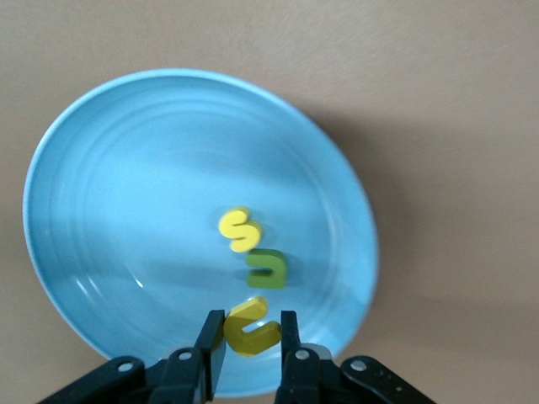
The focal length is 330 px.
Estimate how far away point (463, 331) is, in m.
0.199
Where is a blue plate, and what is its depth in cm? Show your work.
Position in the image: (139, 168)
Edges: (23, 224), (368, 205)
Span in the image = √((368 - 23)² + (224 - 205)²) = 346 px
Physical span ≈ 18.6 cm
Distance from the camera = focal length × physical span / span in the image = 330 × 18.6 / 346 = 17.7 cm
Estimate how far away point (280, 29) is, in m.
0.155
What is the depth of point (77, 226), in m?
0.192
